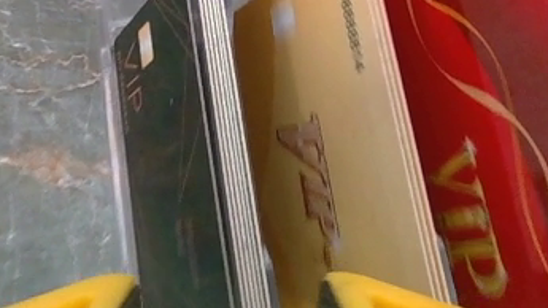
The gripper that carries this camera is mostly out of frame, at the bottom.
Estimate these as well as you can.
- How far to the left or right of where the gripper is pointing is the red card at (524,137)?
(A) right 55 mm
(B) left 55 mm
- (A) right 55 mm
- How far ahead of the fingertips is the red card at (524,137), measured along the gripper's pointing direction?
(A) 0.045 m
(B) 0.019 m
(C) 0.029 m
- (C) 0.029 m
